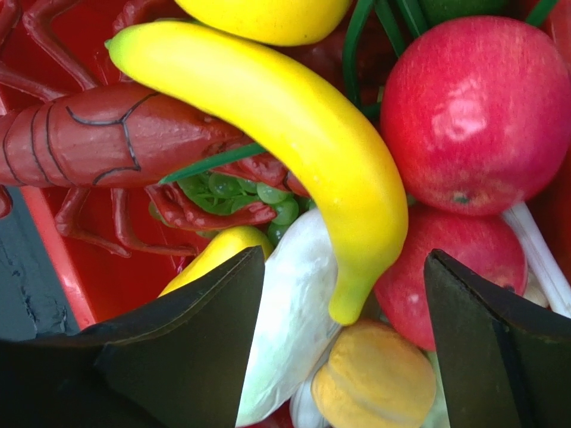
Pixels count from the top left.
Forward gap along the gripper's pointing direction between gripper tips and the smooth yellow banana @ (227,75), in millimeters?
48 millimeters
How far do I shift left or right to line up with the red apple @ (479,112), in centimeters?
4.9 centimeters right
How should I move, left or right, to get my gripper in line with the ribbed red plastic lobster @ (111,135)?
left
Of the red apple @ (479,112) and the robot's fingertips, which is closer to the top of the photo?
the red apple @ (479,112)
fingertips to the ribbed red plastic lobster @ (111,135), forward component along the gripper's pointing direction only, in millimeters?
53 millimeters
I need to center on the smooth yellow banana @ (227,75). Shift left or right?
left
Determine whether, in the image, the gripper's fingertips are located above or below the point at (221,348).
above
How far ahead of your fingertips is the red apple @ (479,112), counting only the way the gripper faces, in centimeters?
3.2 centimeters
